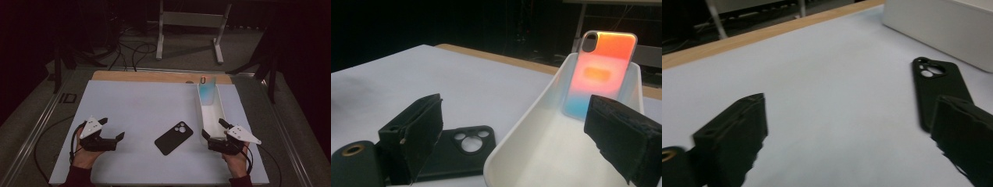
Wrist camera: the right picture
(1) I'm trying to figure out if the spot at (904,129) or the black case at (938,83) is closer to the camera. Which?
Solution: It looks like the spot at (904,129) is nearer.
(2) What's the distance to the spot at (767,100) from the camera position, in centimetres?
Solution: Roughly 27.5 centimetres from the viewpoint.
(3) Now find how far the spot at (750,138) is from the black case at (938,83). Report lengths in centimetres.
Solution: About 29.5 centimetres, straight-line.
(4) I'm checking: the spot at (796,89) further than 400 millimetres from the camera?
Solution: Nope
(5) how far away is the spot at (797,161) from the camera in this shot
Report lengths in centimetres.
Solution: Roughly 20.7 centimetres from the viewpoint.
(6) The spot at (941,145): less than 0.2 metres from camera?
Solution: Yep
